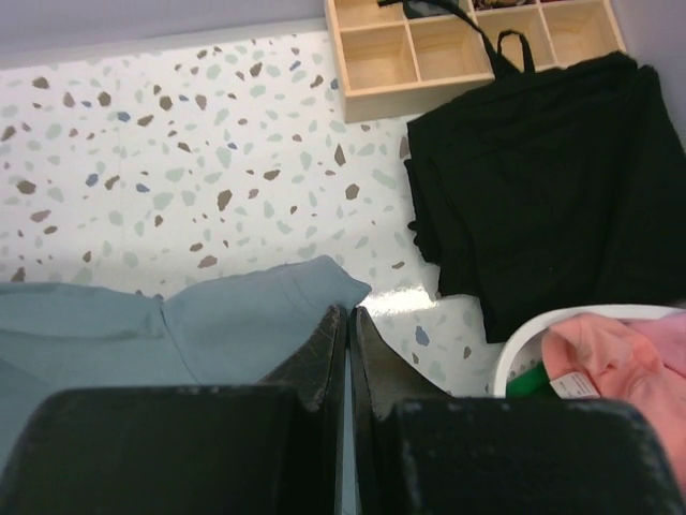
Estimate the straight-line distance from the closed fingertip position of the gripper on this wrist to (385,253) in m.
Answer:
0.31

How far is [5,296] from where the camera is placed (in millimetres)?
379

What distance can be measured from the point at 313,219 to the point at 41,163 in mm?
311

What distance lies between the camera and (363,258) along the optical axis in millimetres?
452

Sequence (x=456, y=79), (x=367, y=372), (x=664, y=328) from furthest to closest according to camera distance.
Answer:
1. (x=456, y=79)
2. (x=664, y=328)
3. (x=367, y=372)

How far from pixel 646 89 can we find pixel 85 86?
1.981 feet

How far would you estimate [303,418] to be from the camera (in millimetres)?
43

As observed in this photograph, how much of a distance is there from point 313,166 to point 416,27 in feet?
0.61

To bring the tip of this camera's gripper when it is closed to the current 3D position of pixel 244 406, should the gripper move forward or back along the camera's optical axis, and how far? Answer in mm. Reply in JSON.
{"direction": "back", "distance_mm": 117}

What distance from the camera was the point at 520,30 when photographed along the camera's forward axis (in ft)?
1.51

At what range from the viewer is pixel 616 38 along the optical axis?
0.45 m

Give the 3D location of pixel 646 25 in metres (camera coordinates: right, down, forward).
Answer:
(0.300, -0.242, 0.423)

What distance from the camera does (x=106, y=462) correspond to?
0.099 ft

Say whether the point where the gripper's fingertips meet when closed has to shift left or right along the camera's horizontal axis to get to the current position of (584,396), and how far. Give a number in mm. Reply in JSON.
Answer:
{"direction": "right", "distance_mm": 20}

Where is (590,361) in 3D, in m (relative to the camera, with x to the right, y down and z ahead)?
(0.196, 0.080, 0.344)

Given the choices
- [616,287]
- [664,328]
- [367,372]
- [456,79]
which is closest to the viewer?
[367,372]

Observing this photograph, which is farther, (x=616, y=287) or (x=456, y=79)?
(x=456, y=79)

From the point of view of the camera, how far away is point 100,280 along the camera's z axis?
0.44 m

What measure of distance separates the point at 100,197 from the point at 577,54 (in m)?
0.57

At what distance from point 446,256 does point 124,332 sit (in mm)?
297

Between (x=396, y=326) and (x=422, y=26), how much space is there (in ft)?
1.06

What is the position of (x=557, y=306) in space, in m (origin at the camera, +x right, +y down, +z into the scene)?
(0.194, 0.040, 0.394)

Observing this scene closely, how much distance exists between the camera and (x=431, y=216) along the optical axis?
40.3 centimetres

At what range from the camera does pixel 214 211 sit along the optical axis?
1.503 feet

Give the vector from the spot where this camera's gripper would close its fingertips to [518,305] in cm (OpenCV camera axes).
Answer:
(15.7, 2.0, 24.3)

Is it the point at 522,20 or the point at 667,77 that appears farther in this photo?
the point at 522,20
